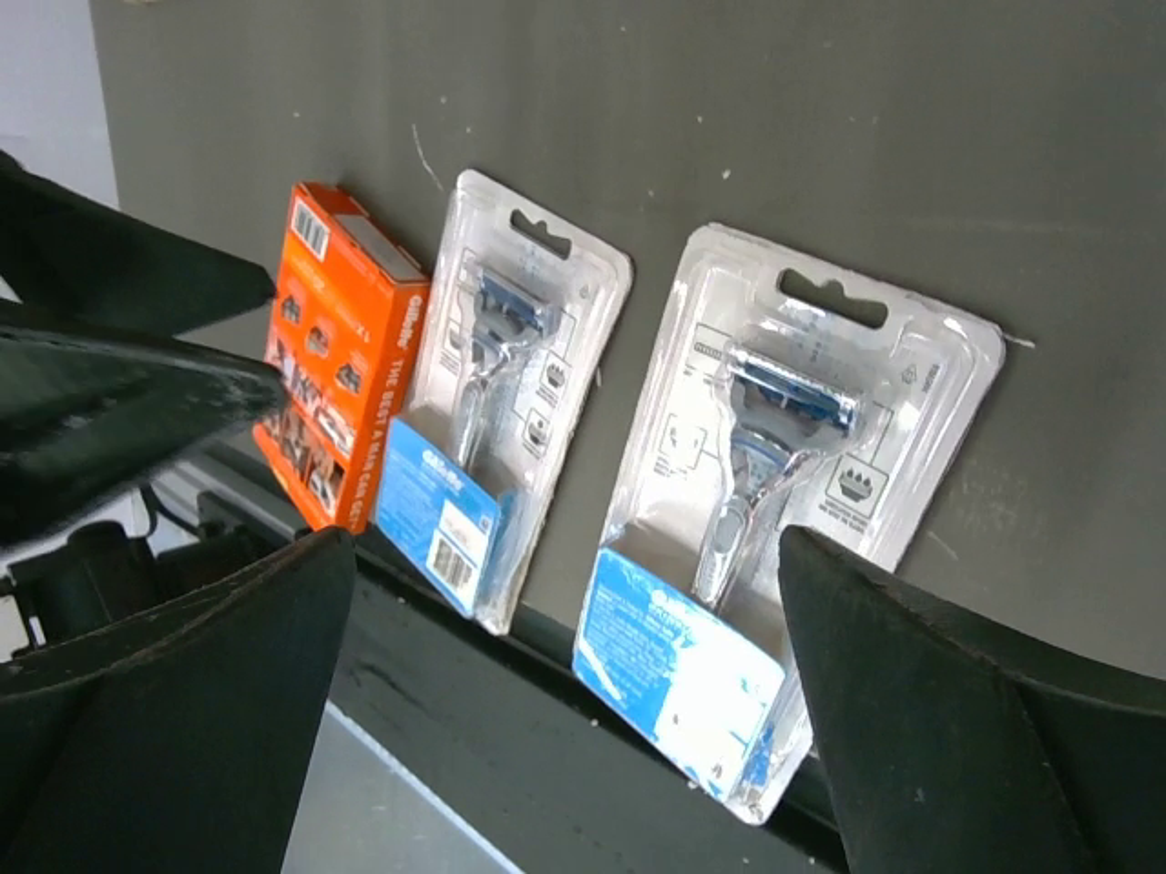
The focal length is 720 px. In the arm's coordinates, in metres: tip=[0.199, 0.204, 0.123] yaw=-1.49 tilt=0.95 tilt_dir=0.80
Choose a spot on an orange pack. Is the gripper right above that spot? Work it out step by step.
Orange pack: pixel (354, 295)
Where the gripper would land: (783, 461)
Offset right in the image ≈ -0.220 m
Offset up in the image ≈ 0.047 m
Image right, in the arm's axes = (cos(yaw), sin(yaw)) = (cos(-1.49), sin(-1.49)) = (0.081, -0.997)
Image up, in the arm's axes = (-sin(yaw), cos(yaw)) = (0.997, 0.081)
Move = offset right × image right + offset up × image up = -0.220 × (0.081, -0.997) + 0.047 × (0.997, 0.081) = (0.029, 0.223) m
Target = tip + move = (0.199, 0.204) + (0.029, 0.223) = (0.228, 0.427) m
Length of the move = √(0.029² + 0.223²) = 0.225 m
Lined up (within 0.02 m)? 0.225 ≥ 0.02, so no
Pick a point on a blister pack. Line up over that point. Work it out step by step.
Blister pack: pixel (811, 396)
Where the gripper would land: (783, 461)
Offset right in the image ≈ 0.005 m
Offset up in the image ≈ 0.021 m
Image right, in the arm's axes = (cos(yaw), sin(yaw)) = (cos(-1.49), sin(-1.49)) = (0.081, -0.997)
Image up, in the arm's axes = (-sin(yaw), cos(yaw)) = (0.997, 0.081)
Move = offset right × image right + offset up × image up = 0.005 × (0.081, -0.997) + 0.021 × (0.997, 0.081) = (0.021, -0.003) m
Target = tip + move = (0.199, 0.204) + (0.021, -0.003) = (0.220, 0.201) m
Length of the move = √(0.021² + (-0.003)²) = 0.021 m
Lined up to begin with (within 0.02 m)? 0.021 ≥ 0.02, so no
